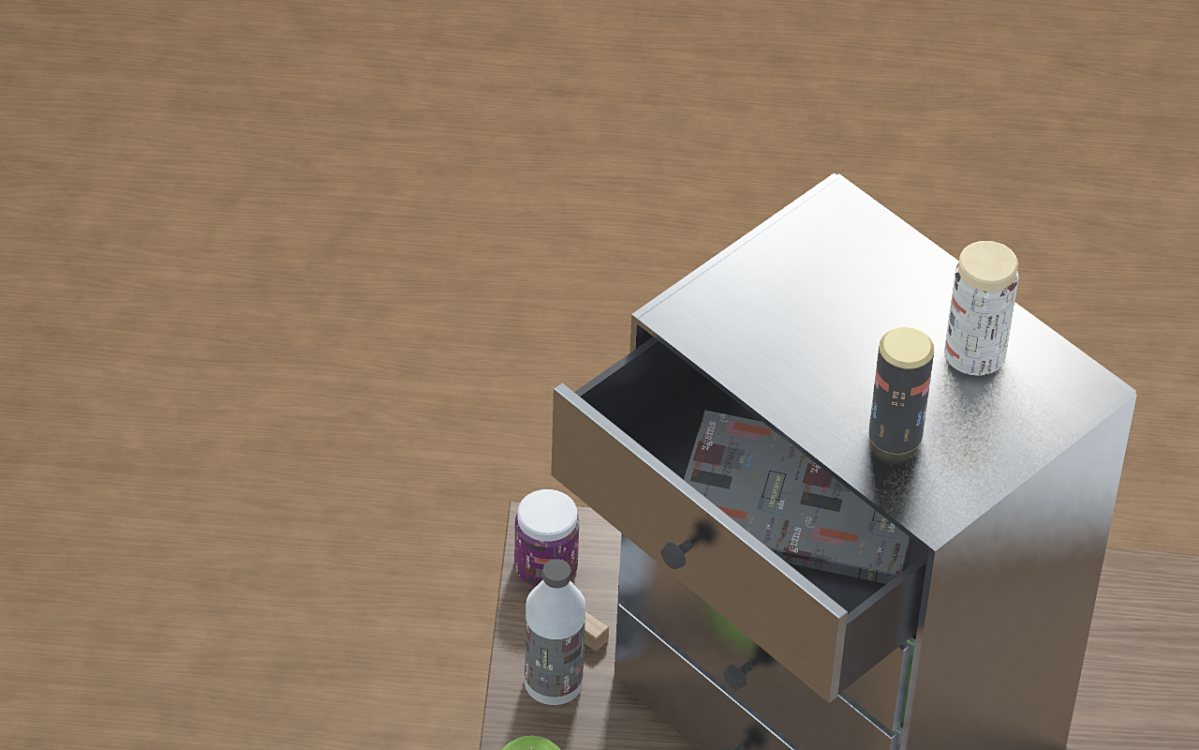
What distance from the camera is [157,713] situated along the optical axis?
5.277 meters

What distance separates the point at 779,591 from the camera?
364.9 cm

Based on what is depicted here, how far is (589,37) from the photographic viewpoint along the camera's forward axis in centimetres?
620.1

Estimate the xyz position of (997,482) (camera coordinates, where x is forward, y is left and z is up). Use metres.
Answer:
(3.695, -0.386, -0.104)

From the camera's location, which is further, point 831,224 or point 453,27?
point 453,27

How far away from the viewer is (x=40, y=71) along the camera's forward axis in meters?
6.114

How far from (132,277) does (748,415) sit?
2.086 m

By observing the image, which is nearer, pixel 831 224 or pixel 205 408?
pixel 831 224

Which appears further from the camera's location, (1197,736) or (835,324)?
(1197,736)

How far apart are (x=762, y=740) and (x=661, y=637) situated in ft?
0.528

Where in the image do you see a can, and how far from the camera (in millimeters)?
(901, 390), 3640 millimeters

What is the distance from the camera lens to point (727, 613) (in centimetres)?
375.0

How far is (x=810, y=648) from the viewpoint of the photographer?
12.017 ft

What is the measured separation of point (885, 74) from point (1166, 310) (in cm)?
65.0

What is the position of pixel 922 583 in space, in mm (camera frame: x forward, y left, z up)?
(3694, -313, -202)

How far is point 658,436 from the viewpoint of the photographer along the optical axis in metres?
3.912

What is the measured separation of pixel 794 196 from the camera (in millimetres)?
5973

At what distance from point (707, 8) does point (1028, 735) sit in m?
2.377
